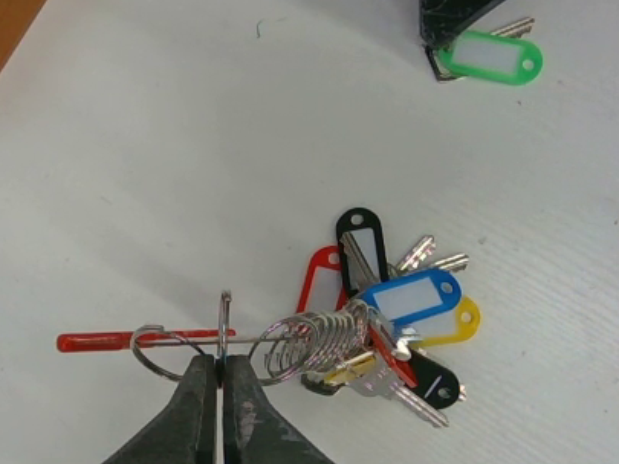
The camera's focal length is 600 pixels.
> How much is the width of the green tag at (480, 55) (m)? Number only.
0.023
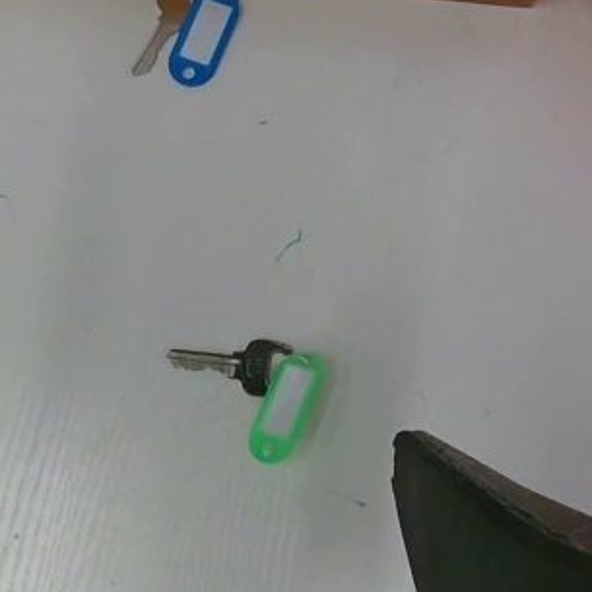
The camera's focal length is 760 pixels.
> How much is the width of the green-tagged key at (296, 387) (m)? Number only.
0.020
